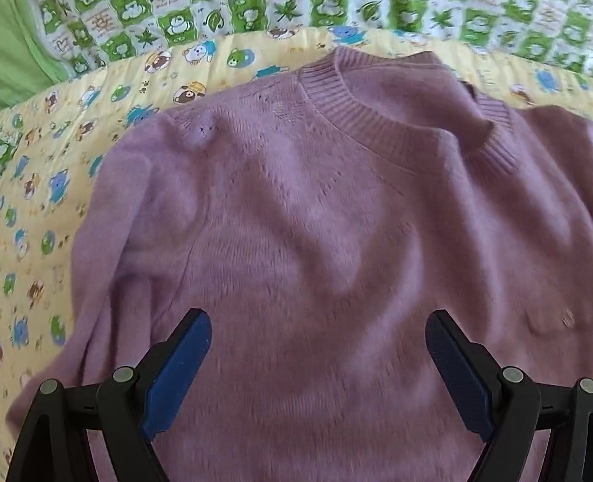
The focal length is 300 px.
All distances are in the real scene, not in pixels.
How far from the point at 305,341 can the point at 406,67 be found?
0.196 meters

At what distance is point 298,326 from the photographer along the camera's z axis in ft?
0.481

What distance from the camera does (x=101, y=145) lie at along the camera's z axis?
25.5 centimetres

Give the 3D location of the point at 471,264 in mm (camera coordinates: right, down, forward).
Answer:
(91, 13, 139)

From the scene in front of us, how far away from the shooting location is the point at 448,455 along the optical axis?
112 mm

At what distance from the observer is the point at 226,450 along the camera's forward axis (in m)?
0.137

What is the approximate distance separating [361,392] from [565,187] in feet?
0.590

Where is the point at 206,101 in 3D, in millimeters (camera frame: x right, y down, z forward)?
(-68, -101, 198)

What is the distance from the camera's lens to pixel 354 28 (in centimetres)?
22.9

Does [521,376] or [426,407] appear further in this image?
[426,407]

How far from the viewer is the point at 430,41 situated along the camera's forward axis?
0.704 ft

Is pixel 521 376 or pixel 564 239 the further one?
pixel 564 239

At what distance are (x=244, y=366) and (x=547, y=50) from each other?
421 mm

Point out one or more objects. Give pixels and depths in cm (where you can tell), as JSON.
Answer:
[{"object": "yellow cartoon-print sheet", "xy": [32, 205]}, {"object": "purple knit sweater", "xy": [348, 254], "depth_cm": 15.2}]

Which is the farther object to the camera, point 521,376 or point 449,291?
point 449,291

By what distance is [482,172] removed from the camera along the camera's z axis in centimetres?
15.3

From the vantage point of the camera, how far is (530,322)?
12.5 centimetres

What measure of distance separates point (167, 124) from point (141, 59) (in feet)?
0.648
